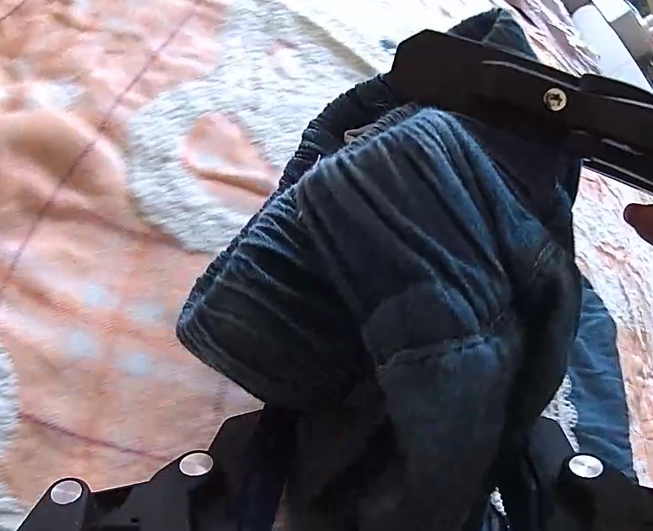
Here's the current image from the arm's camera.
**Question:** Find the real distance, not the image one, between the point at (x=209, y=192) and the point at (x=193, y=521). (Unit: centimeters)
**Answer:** About 13.9 centimetres.

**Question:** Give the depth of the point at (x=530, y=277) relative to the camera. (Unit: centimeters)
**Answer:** About 8.8 centimetres.

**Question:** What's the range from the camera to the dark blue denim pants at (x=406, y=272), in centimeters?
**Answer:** About 8.6 centimetres.

